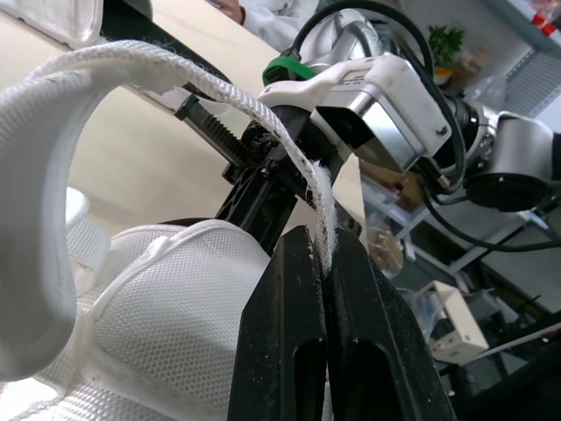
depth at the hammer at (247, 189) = Not in this picture.
pixel (510, 128) z-depth = 28 centimetres.
point-to-point distance the white strap at (175, 75)–pixel (368, 18) = 18 centimetres.
depth to pixel (174, 387) = 8 centimetres.
